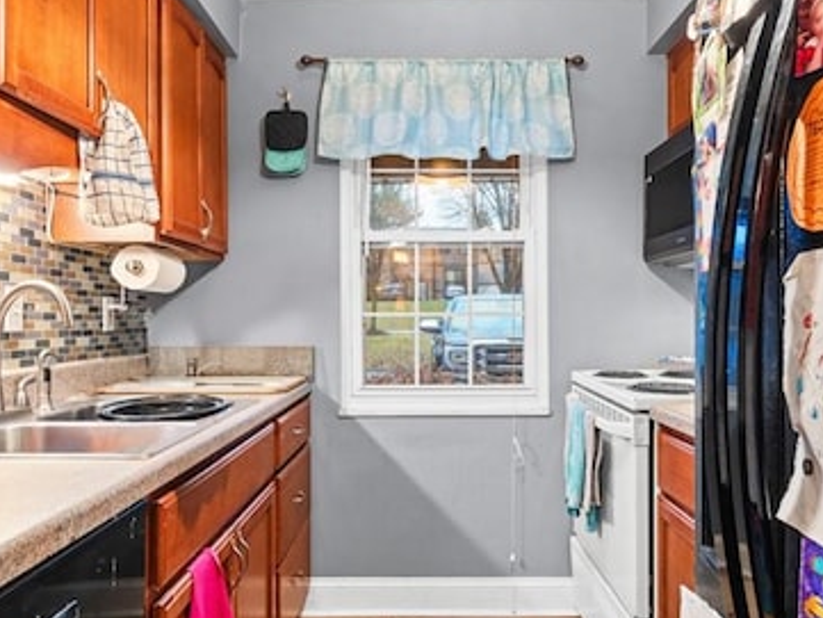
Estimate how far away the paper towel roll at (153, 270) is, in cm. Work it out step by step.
Endpoints: (110, 262), (186, 277)
Real size ≈ 25.9 cm
Size in the image = √((186 − 110)² + (277 − 262)²) = 77 px
Focal length ≈ 730 px
Distance = focal length × real size / size in the image = 730 × 25.9 / 77 = 245.5 cm
